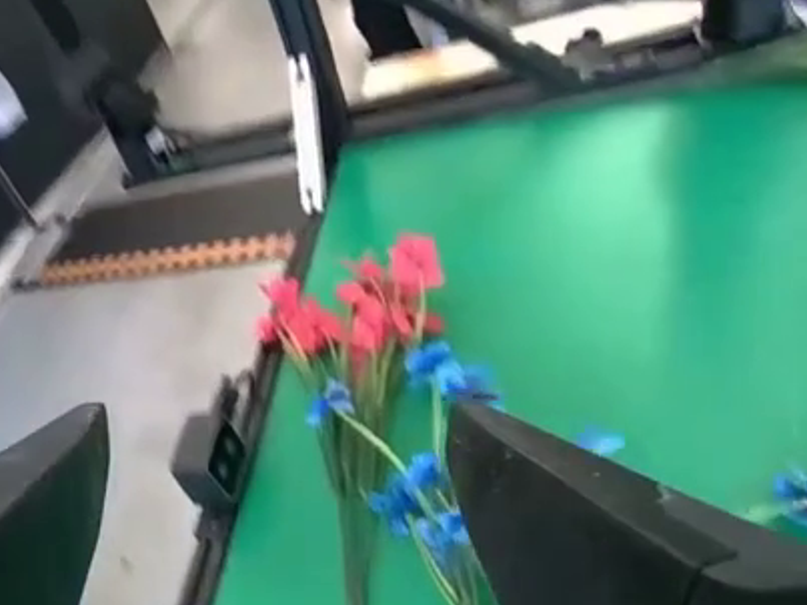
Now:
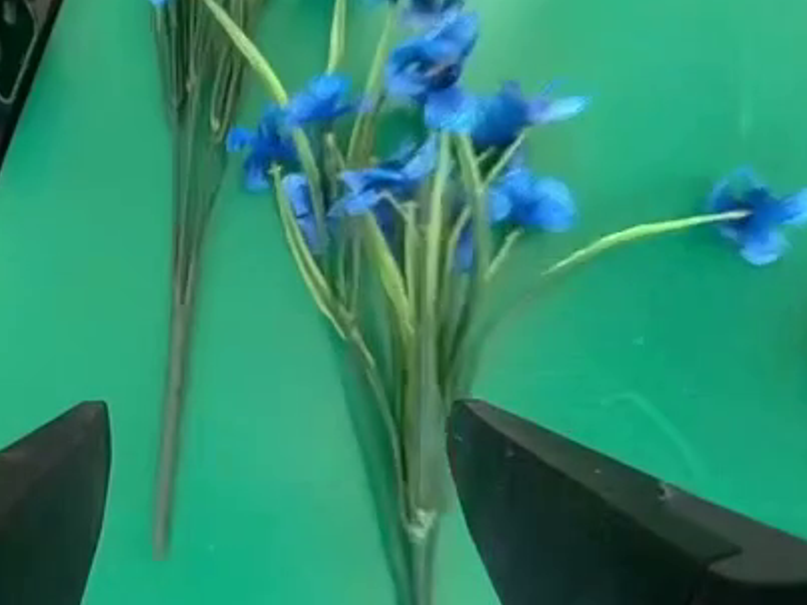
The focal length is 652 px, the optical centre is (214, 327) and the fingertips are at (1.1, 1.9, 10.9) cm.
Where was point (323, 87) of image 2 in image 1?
[423, 458]
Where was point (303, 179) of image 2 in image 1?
[427, 522]
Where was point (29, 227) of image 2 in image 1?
[252, 579]
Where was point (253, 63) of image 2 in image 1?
[381, 449]
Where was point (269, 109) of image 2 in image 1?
[396, 477]
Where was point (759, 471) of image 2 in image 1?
out of view
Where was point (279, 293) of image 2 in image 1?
out of view
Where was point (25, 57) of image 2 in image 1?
[240, 471]
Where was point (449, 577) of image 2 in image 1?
out of view
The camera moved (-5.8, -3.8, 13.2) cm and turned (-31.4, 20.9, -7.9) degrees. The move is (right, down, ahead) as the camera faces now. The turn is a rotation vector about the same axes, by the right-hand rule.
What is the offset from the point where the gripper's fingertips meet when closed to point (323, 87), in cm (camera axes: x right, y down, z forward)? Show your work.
Match in image 1: (423, 458)
Lens distortion: small
Corrected for the turn = (423, 458) rotated by (31.4, -20.9, 7.9) degrees = (182, 100)
Disparity in x = 182 - 323 = -141 px
Pixels from centre = 182 - 214 = -32 px
Depth = (focal length * move right - pixels from centre * move ahead) / disparity = (652 * (-5.8) - (-32) * 13.2) / (-141) = (-3781.6 - (-422.4)) / (-141) = -3359.2 / (-141) = 23.8 cm
Right of the camera = (x - centre x) * depth / focal length = (323 - 214) * 23.8 / 652 = 4.0 cm
Down from the camera = (y - centre y) * depth / focal length = (87 - 327) * 23.8 / 652 = -8.8 cm
From the fingertips = (right, down, depth) - fingertips = (4.0, -8.8, 23.8) - (1.1, 1.9, 10.9) = (2.9, -10.7, 12.9) cm
Between the fingers? no
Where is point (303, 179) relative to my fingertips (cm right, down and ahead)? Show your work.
Match in image 1: (427, 522)
Lens distortion: small
Corrected for the turn = (427, 522) rotated by (31.4, -20.9, 7.9) degrees = (174, 162)
Disparity in x = 174 - 303 = -129 px
Pixels from centre = 174 - 214 = -40 px
Depth = (focal length * move right - pixels from centre * move ahead) / disparity = (652 * (-5.8) - (-40) * 13.2) / (-129) = (-3781.6 - (-528)) / (-129) = -3253.6 / (-129) = 25.2 cm
Right of the camera = (x - centre x) * depth / focal length = (303 - 214) * 25.2 / 652 = 3.4 cm
Down from the camera = (y - centre y) * depth / focal length = (179 - 327) * 25.2 / 652 = -5.7 cm
From the fingertips = (right, down, depth) - fingertips = (3.4, -5.7, 25.2) - (1.1, 1.9, 10.9) = (2.3, -7.6, 14.3) cm
Between the fingers? no
